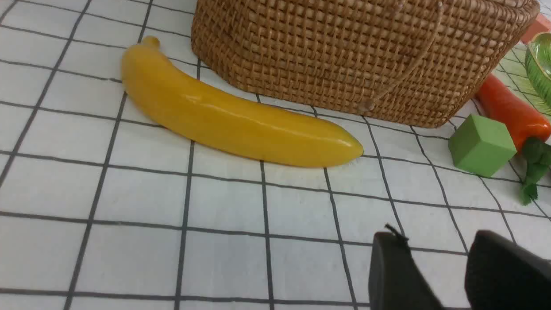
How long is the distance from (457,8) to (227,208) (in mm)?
210

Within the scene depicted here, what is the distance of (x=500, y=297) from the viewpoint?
0.096 meters

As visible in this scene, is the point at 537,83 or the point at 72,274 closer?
the point at 72,274

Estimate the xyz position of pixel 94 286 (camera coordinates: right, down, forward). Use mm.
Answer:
(-83, 61, 186)

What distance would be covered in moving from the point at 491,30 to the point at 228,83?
200mm

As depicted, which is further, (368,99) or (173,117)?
(368,99)

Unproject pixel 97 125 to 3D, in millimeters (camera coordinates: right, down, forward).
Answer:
(-111, -19, 252)

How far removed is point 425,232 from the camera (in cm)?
27.1

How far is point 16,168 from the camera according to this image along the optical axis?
216 mm

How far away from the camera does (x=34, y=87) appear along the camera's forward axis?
25.9 centimetres

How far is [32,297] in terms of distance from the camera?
0.175m

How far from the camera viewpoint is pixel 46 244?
7.58 inches

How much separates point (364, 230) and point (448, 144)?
0.148m

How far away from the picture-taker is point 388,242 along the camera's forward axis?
0.345 ft

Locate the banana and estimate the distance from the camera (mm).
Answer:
(233, 119), 248 mm

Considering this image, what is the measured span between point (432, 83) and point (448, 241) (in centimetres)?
12.8

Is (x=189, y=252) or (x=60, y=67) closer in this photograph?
(x=189, y=252)

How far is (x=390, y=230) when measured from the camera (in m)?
0.262
